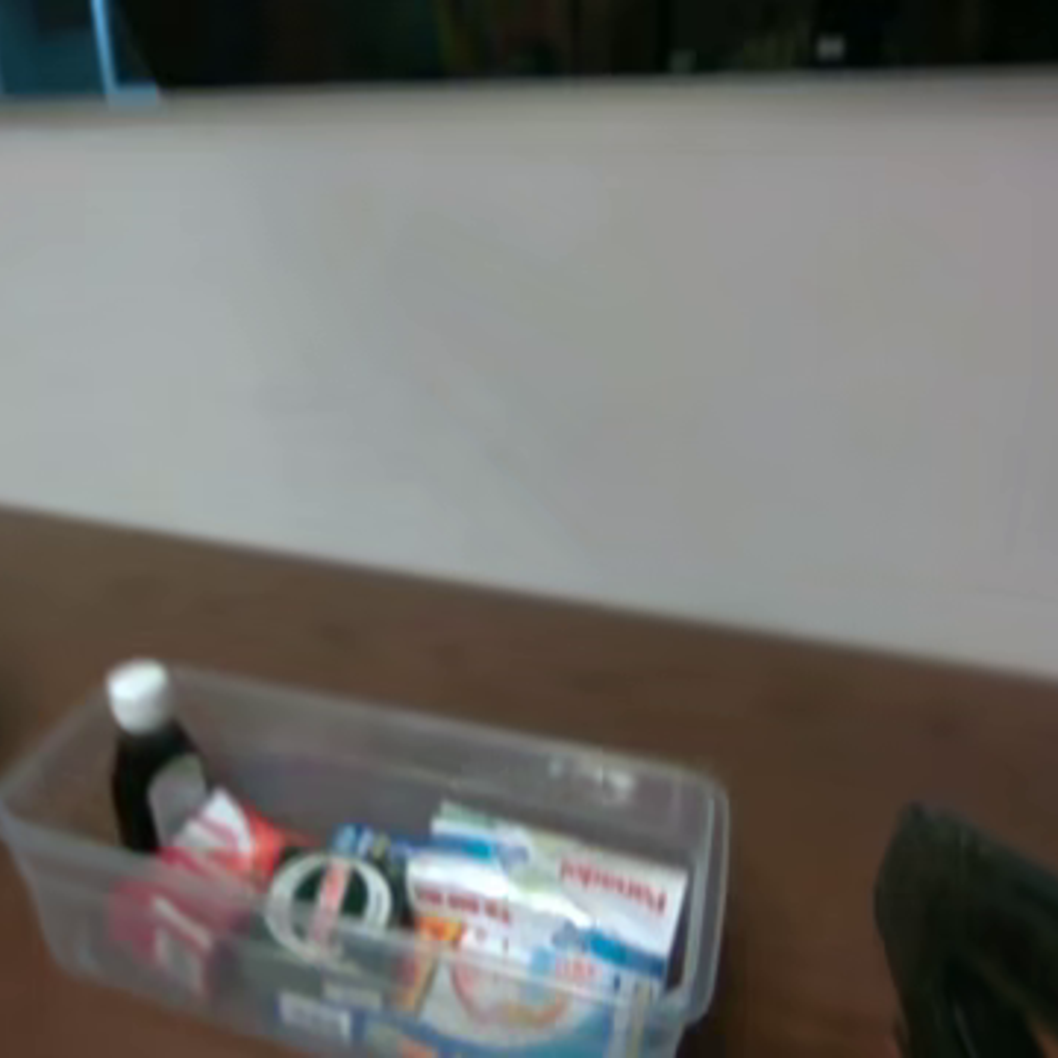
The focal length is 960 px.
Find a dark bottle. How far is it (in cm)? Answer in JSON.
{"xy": [163, 789], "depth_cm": 49.1}
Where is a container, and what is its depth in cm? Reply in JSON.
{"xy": [333, 762], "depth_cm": 50.0}
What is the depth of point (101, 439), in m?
0.89
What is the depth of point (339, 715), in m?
0.49
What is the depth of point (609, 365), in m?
0.68
